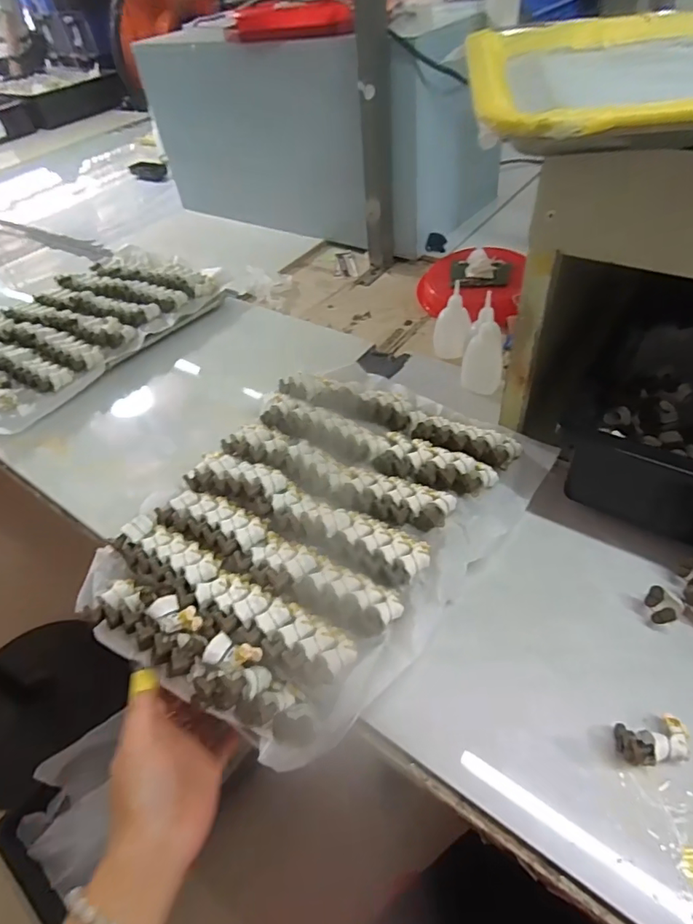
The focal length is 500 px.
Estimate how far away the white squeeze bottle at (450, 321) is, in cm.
60.5
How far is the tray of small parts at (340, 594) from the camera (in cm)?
44.6
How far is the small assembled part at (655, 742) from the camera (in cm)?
31.9
